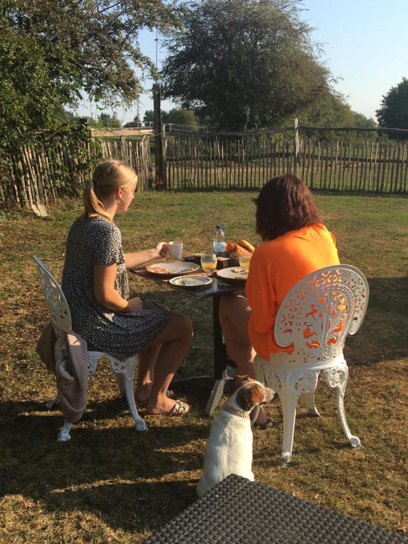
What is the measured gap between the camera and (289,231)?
8.79ft

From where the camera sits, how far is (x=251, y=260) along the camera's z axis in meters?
2.65

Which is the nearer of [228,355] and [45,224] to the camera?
[228,355]

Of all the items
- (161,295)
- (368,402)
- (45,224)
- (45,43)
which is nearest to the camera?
(368,402)

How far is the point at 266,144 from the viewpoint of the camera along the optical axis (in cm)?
1412

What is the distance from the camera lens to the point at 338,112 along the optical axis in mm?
39375

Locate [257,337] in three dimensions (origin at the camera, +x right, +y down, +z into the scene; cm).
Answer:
(30, 37, 280)

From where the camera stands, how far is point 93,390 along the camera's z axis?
3.66 m

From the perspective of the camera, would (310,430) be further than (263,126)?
No

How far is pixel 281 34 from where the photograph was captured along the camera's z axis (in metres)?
27.8

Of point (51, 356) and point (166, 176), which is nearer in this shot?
point (51, 356)

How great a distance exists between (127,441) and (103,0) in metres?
17.5

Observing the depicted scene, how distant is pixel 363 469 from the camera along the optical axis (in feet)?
9.02

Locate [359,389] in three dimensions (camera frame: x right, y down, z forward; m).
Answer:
(1.15, 0.87, 3.65)

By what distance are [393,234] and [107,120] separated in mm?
11053

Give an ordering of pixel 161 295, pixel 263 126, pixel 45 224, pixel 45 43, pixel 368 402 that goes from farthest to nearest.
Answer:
pixel 263 126 → pixel 45 43 → pixel 45 224 → pixel 161 295 → pixel 368 402

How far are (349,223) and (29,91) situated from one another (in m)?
6.88

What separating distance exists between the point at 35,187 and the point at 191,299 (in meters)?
5.79

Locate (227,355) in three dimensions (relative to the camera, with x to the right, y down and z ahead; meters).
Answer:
(0.17, 0.59, 3.51)

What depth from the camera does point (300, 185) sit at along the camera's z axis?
8.85 feet

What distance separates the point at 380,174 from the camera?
15531 millimetres

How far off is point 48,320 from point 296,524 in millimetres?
3951

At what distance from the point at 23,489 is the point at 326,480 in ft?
5.31
